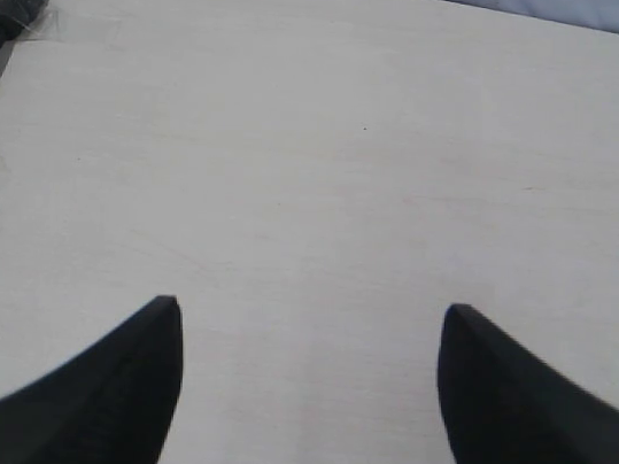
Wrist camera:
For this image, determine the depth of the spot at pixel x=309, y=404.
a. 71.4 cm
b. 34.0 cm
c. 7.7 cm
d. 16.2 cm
b.
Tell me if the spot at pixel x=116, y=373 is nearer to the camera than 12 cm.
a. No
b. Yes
b.
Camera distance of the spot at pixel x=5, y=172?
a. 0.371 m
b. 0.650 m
a.
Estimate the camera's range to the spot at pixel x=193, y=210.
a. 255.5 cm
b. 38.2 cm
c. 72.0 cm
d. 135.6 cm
b.
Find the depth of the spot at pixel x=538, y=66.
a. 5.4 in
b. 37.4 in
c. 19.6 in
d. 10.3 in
c.
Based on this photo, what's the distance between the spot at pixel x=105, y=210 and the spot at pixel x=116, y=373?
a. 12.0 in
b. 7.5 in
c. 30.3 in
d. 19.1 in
a.
